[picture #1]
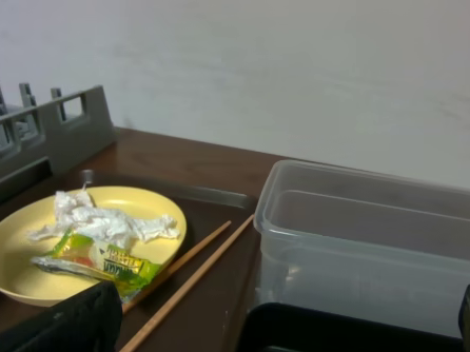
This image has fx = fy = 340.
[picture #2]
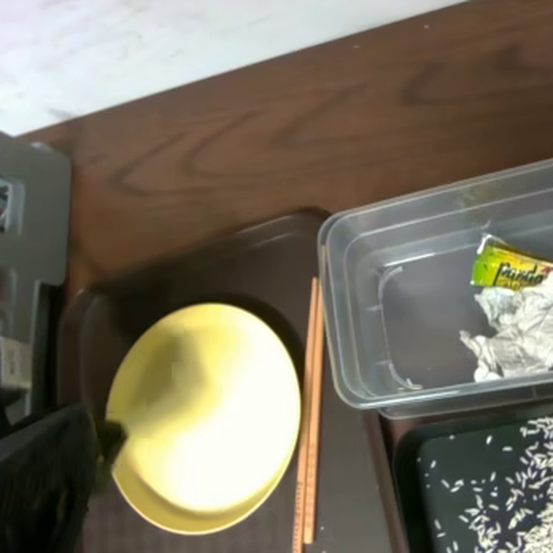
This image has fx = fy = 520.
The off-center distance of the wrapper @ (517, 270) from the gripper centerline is 5 in to the right.
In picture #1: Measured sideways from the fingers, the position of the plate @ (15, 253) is 10 in to the left.
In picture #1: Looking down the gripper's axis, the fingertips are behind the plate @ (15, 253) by 8 in.
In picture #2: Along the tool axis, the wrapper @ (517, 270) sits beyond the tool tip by 11 in.
